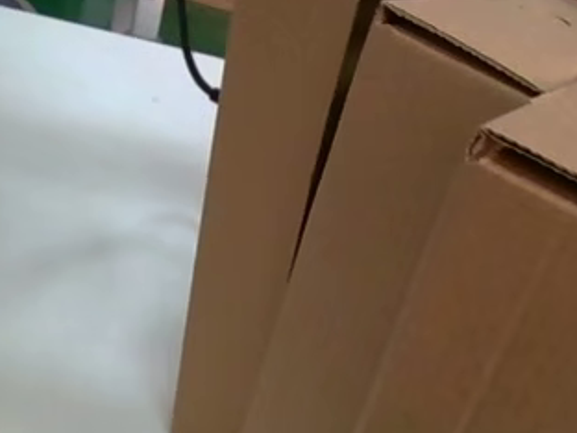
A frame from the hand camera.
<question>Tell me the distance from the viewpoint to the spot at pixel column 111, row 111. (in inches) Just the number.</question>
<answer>23.8</answer>
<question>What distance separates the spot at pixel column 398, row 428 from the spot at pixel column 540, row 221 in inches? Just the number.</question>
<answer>2.3</answer>
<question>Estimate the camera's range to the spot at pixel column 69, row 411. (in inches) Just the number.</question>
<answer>13.7</answer>
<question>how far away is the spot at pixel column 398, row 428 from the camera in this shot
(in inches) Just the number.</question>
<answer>6.1</answer>
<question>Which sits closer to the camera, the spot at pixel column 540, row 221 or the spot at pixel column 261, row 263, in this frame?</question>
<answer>spot at pixel column 540, row 221</answer>
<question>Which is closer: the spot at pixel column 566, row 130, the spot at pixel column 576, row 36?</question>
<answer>spot at pixel column 566, row 130</answer>
